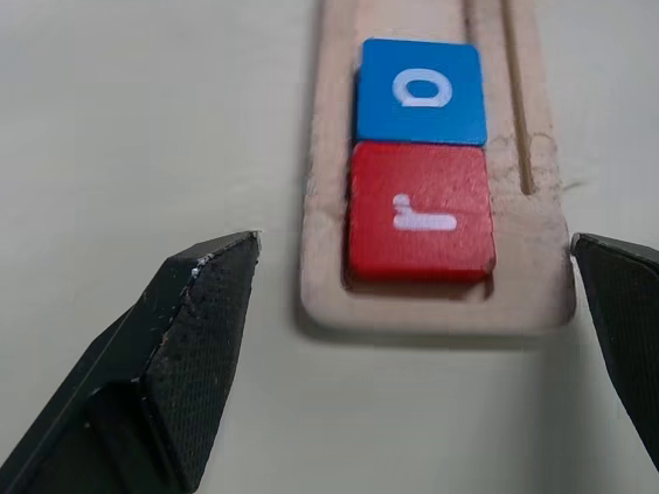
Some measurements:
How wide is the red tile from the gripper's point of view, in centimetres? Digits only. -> 2.9
